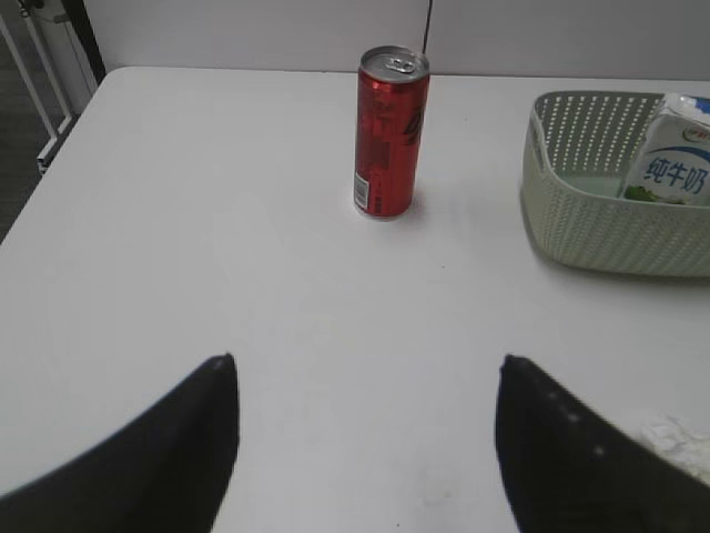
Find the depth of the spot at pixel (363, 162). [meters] 0.48
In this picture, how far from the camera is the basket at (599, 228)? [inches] 17
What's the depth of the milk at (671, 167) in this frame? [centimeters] 46
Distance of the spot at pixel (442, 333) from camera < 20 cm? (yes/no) No.
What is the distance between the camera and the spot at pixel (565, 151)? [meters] 0.54
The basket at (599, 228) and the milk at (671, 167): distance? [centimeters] 10
